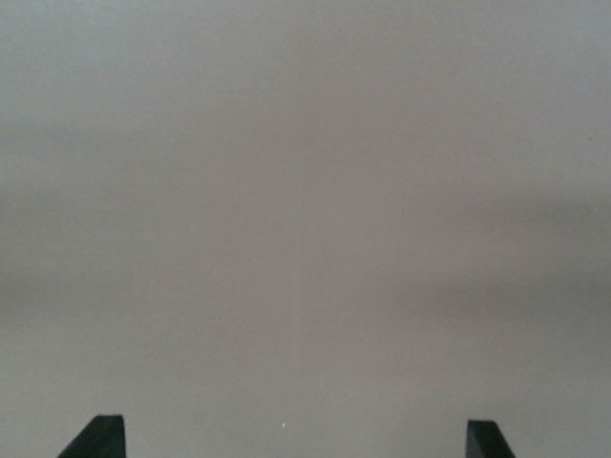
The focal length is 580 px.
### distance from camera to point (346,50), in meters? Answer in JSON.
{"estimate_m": 0.517}

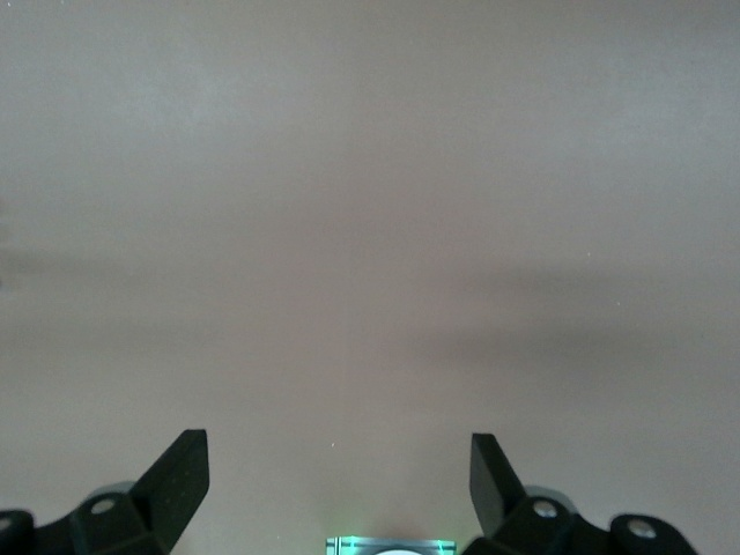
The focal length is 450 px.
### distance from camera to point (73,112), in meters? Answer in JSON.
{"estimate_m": 0.517}

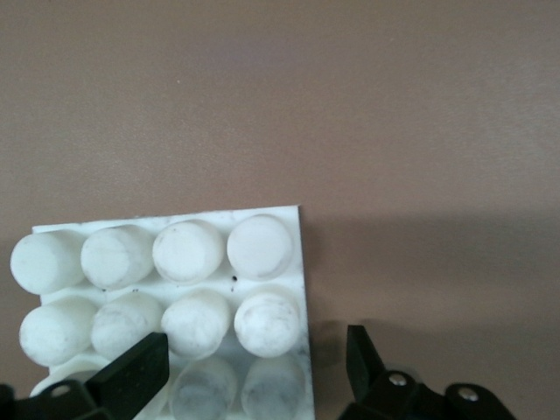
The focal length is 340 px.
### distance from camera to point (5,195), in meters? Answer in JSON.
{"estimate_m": 0.162}

